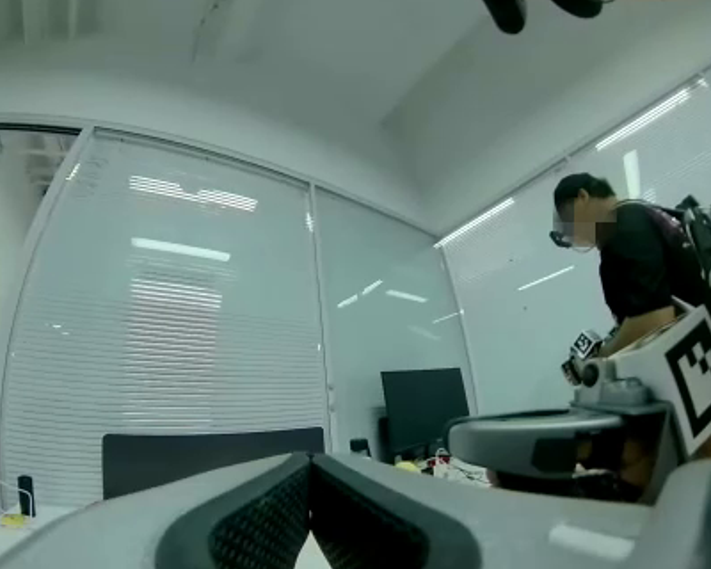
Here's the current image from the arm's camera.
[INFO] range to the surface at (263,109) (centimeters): 169.6
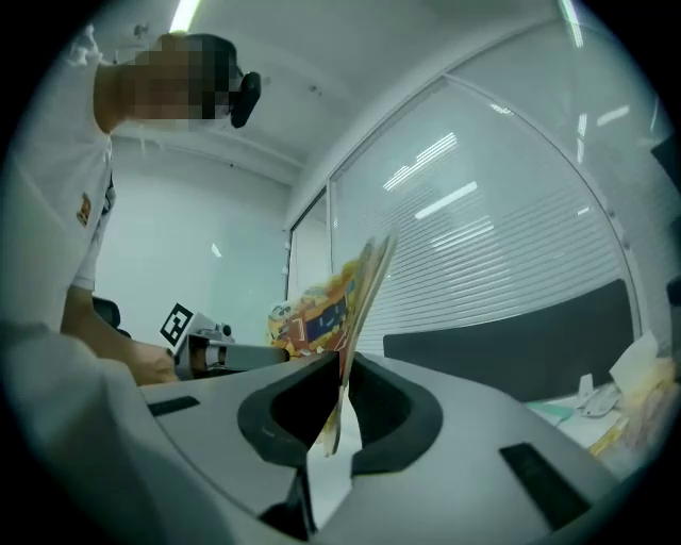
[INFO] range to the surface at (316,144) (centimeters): 199.7
